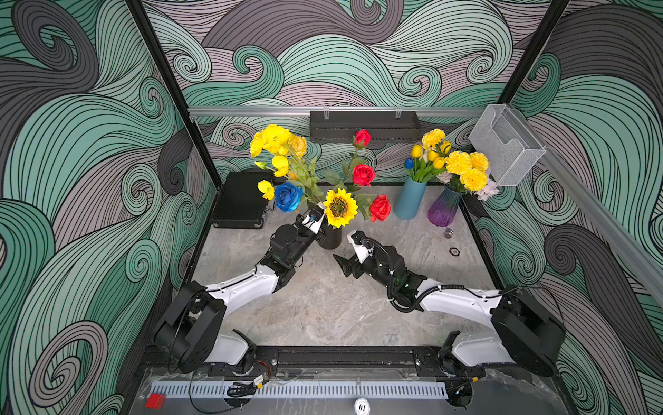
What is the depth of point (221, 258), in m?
0.99
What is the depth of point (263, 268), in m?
0.62
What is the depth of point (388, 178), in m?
1.26
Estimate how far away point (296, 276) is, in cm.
92.9
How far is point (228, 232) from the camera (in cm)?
105.4
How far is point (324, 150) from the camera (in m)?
1.14
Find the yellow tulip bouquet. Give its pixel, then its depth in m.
(421, 166), 0.891 m
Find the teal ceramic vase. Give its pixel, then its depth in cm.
(409, 202), 104.1 cm
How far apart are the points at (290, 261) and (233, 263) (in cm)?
40.1
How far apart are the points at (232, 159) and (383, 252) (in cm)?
88.1
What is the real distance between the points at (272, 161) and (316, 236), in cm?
24.4
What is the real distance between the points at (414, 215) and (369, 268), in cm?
49.4
